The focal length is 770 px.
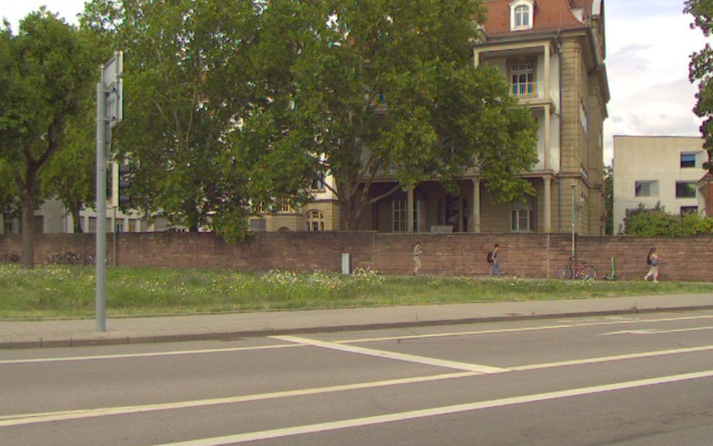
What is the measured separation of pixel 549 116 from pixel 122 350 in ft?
148

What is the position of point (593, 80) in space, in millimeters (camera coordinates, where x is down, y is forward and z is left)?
(-11637, 68031, -20125)

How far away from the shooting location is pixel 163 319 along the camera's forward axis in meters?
15.5

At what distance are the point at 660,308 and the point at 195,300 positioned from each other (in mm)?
12452

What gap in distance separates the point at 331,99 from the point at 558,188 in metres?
18.2

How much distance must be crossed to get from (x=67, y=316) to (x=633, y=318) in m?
12.6

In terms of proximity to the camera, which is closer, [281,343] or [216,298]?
[281,343]

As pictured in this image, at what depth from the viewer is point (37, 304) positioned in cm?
1682

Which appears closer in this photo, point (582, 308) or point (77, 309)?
point (77, 309)

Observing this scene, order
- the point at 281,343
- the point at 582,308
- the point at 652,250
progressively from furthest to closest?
the point at 652,250
the point at 582,308
the point at 281,343

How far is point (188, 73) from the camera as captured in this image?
142 ft

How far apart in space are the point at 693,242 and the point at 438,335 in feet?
98.0

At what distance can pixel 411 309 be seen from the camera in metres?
18.2

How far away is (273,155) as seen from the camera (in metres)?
38.9

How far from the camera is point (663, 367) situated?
10303 millimetres

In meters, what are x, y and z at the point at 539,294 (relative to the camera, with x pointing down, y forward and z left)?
(2.12, 24.26, -5.60)

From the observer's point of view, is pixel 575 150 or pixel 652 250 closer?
pixel 652 250

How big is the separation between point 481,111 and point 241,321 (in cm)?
2721

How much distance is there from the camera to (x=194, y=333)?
1434cm

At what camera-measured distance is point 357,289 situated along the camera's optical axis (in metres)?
22.7

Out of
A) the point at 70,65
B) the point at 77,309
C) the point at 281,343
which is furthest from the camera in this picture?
the point at 70,65

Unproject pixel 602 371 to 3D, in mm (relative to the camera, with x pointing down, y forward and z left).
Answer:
(1784, 9896, -3055)

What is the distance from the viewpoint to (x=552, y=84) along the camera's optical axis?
5281 cm
